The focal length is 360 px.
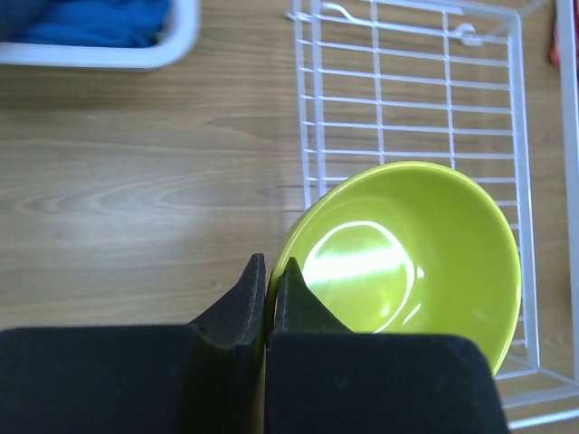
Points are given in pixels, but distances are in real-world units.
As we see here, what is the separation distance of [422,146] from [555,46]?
237mm

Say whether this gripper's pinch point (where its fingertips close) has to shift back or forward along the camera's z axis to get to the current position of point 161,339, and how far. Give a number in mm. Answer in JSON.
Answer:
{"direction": "back", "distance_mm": 115}

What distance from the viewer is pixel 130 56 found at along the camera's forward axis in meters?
0.247

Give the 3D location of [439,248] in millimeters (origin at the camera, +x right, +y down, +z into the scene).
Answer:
(75, 14, 180)

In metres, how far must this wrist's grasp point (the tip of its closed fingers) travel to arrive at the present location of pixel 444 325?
0.094

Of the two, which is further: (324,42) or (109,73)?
(324,42)

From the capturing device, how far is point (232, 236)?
1.197 feet

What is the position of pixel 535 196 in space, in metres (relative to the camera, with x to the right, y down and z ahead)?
(0.321, -0.032, 0.462)

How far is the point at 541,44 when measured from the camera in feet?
1.539

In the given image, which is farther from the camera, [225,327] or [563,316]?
[563,316]

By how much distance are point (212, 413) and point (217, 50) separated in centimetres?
38.0

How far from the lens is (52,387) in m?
0.031

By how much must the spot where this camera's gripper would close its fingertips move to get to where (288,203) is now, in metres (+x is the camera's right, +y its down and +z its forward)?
(0.002, -0.037, 0.231)

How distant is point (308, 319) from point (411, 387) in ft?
0.176

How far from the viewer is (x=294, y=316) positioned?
0.086 metres

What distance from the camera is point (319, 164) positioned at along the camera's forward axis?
1.278 ft

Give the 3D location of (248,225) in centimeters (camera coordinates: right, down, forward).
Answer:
(-4.5, 0.4, 36.9)

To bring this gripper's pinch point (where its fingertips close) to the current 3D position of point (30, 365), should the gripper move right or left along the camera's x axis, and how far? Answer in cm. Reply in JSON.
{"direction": "left", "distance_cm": 1.8}

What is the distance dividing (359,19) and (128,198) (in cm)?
32.2

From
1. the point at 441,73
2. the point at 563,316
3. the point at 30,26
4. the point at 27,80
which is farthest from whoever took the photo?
the point at 563,316

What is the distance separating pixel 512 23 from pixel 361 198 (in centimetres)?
38.5

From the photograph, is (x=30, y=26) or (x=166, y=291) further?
(x=166, y=291)

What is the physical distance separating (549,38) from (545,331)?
392mm

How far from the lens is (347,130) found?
0.399m

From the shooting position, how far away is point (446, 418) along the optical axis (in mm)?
29

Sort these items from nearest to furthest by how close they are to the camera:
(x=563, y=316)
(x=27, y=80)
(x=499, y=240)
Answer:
1. (x=499, y=240)
2. (x=27, y=80)
3. (x=563, y=316)

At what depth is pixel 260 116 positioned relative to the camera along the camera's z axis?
1.227 ft
